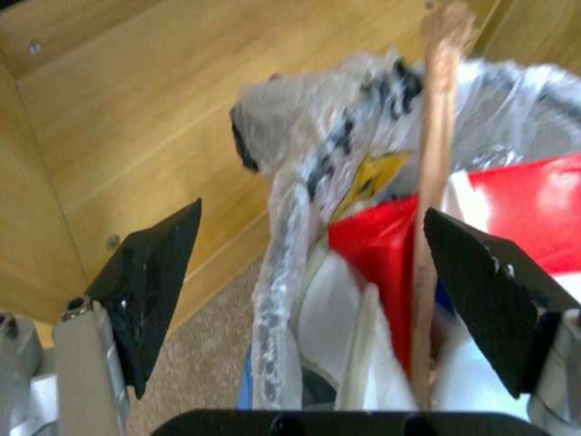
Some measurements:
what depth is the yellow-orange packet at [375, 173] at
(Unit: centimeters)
Roughly 17.6 cm.
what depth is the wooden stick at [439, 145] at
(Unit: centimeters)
Roughly 15.0 cm.
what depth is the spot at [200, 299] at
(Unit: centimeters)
Roughly 35.5 cm.
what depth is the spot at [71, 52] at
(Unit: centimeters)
Roughly 36.8 cm.
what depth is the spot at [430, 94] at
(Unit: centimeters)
Roughly 14.7 cm.
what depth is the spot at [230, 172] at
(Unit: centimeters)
Roughly 32.7 cm.
